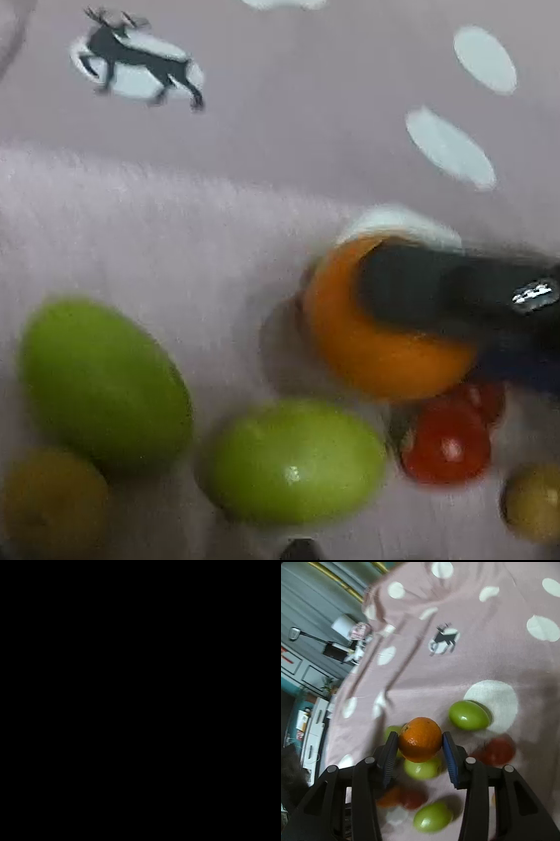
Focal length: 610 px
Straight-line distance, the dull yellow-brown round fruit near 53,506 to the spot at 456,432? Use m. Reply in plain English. That's roughly 0.123 meters.
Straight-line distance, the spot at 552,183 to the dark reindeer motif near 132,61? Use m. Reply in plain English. That's roughly 0.309 meters.
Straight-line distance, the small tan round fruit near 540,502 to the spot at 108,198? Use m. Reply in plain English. That's roughly 0.173 meters.
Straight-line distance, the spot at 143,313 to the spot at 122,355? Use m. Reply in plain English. That's roughly 0.046 meters.
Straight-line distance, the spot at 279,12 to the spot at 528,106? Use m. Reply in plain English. That's roughly 0.244 meters.
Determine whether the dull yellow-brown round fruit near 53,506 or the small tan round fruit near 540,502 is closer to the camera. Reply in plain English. The dull yellow-brown round fruit is closer to the camera.
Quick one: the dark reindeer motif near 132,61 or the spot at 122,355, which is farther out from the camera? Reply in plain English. I think the dark reindeer motif near 132,61.
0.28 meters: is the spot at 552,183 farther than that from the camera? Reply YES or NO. YES
